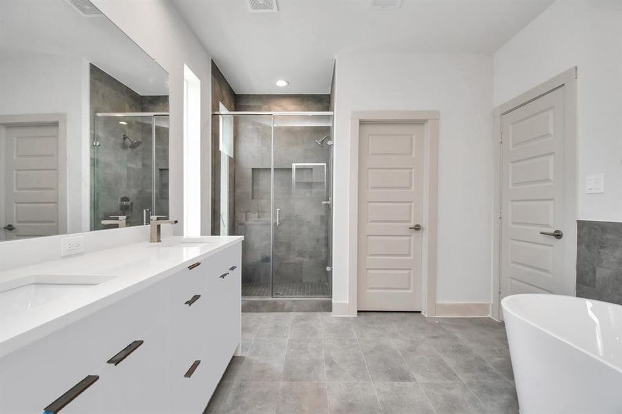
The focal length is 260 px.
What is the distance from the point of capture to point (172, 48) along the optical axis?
6.70 feet

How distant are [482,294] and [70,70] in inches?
143

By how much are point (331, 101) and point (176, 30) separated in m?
1.92

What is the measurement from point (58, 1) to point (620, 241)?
324 centimetres

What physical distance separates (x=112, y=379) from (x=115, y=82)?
1.50 m

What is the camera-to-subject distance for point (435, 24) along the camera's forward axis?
88.8 inches

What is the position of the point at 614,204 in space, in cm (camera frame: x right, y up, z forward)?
(191, 2, 161)

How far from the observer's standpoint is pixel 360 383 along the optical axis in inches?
64.7

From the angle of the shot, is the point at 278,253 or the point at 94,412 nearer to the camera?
the point at 94,412

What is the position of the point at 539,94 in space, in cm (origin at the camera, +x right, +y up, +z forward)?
(191, 94, 214)

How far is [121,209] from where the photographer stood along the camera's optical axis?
1.51 metres

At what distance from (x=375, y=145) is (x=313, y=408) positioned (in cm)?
237

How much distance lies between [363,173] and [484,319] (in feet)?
6.41

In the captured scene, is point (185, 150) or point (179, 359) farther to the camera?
point (185, 150)

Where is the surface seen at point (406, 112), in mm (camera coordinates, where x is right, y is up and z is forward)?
(1002, 991, 2686)

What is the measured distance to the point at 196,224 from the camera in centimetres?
265

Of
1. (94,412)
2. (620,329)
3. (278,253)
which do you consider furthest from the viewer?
(278,253)

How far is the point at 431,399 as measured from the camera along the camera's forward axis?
4.96 ft

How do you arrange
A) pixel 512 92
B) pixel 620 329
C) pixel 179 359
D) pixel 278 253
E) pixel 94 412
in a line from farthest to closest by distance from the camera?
pixel 278 253
pixel 512 92
pixel 620 329
pixel 179 359
pixel 94 412

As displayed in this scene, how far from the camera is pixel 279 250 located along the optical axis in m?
3.25

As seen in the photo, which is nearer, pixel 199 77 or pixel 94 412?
pixel 94 412

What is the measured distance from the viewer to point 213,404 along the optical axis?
4.76 feet

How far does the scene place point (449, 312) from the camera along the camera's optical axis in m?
2.68
